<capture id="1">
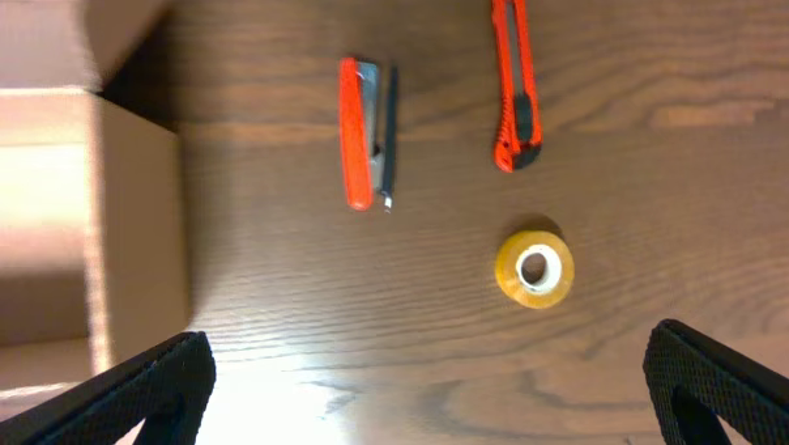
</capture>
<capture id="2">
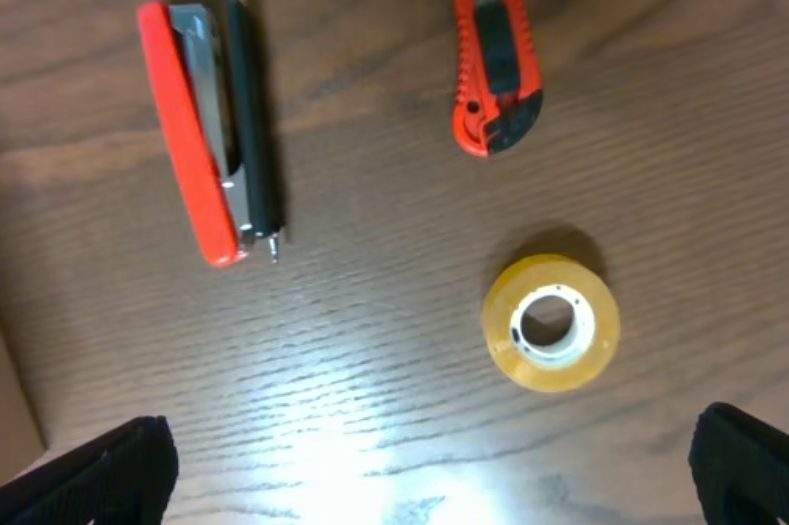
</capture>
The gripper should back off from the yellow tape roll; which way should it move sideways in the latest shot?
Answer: left
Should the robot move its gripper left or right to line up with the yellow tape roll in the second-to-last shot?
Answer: right
